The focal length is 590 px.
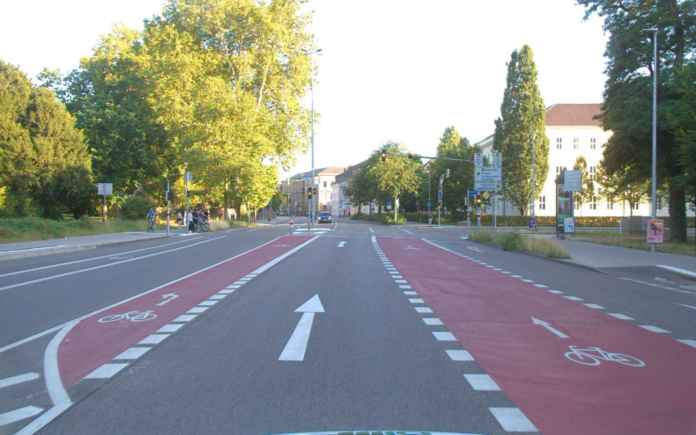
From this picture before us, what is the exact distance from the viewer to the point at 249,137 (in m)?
60.5

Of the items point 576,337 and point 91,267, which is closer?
point 576,337

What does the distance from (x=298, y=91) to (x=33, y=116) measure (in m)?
29.2

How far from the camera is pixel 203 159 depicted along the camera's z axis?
5597 cm

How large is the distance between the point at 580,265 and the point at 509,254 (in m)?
4.33

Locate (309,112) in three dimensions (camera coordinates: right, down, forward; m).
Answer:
(-5.29, -11.65, 70.54)

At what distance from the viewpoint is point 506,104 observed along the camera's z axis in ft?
241

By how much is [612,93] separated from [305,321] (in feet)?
104

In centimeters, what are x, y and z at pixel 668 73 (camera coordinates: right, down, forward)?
(1646, -701, 3056)

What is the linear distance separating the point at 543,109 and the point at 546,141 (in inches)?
149

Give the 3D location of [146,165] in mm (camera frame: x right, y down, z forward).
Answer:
(-27156, -6064, 76694)

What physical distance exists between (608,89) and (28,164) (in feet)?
166

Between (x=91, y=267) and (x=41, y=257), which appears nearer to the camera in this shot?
(x=91, y=267)

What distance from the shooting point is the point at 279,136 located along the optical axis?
71897 millimetres

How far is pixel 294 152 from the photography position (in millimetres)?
72337

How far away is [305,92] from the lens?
73025mm

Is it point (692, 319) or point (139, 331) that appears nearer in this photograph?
point (139, 331)

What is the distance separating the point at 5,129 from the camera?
57177 mm

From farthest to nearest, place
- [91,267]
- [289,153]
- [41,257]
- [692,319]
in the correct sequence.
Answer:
[289,153]
[41,257]
[91,267]
[692,319]

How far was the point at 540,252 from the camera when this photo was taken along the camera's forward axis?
2344 centimetres

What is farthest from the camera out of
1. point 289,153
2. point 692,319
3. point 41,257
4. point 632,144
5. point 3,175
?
point 289,153

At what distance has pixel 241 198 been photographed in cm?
6248

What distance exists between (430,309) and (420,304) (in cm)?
39
